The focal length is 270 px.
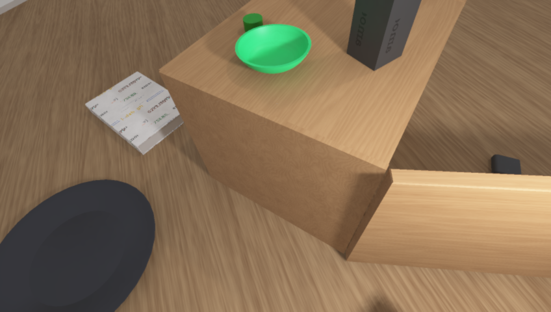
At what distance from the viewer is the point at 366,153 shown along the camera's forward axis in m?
0.223

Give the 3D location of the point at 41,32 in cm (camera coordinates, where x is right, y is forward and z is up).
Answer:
(-75.5, 86.0, 40.0)

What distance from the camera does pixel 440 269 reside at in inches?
15.04

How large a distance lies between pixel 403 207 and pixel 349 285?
19.7cm

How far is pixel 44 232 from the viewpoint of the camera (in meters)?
0.447

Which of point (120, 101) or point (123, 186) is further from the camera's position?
point (120, 101)

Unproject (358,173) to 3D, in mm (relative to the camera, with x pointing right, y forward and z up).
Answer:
(74, 235, -15)

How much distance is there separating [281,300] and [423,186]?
266mm

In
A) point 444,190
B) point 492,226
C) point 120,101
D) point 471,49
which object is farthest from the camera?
point 471,49

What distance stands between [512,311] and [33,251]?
70.7 cm

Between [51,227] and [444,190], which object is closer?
[444,190]

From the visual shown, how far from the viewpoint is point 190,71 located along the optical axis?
303 millimetres

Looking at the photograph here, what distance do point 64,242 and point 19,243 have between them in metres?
0.069

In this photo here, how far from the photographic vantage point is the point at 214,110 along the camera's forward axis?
299 mm

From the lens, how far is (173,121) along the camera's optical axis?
56.1cm

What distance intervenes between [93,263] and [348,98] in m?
0.447

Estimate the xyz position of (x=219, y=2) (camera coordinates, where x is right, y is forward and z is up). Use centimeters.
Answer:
(-19.1, 90.3, 52.1)

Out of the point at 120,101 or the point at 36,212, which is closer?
the point at 36,212

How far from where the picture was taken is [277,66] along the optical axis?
26.3 centimetres

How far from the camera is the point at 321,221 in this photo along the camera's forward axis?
0.362 m

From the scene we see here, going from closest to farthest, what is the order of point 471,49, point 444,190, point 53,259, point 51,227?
point 444,190
point 53,259
point 51,227
point 471,49

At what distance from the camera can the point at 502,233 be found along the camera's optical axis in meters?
0.261

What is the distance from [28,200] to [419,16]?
70.9cm
